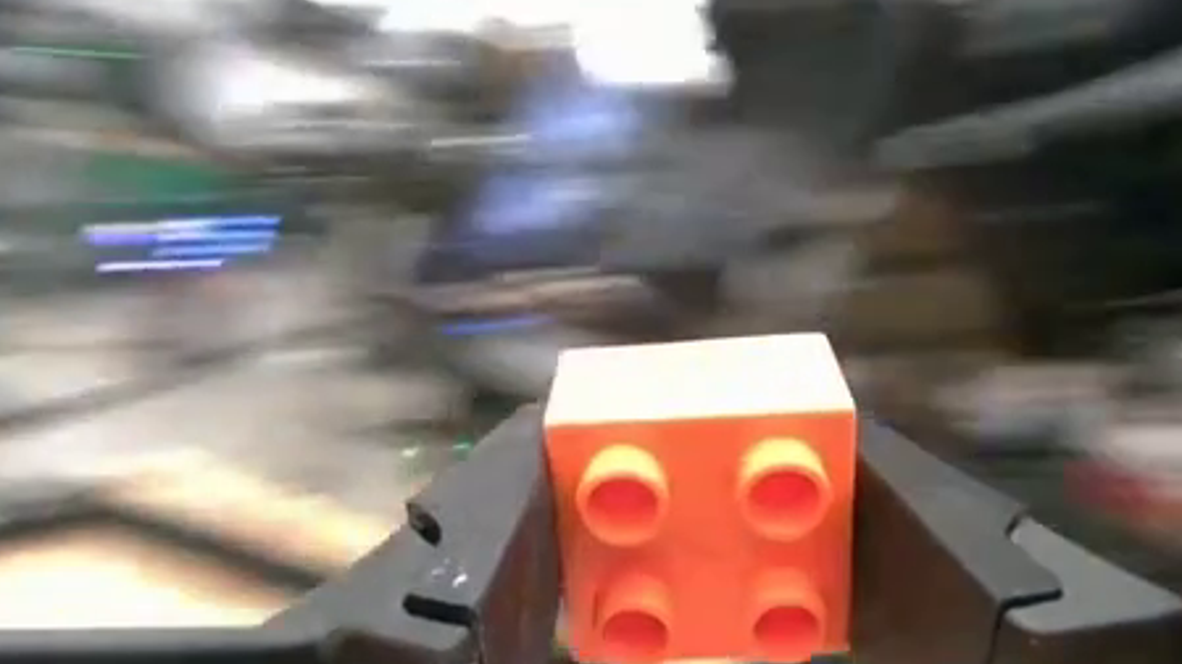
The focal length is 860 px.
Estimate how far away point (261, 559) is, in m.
0.707
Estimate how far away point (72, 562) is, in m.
0.603
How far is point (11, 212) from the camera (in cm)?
270.3
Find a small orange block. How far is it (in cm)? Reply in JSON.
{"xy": [696, 430], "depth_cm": 8.8}
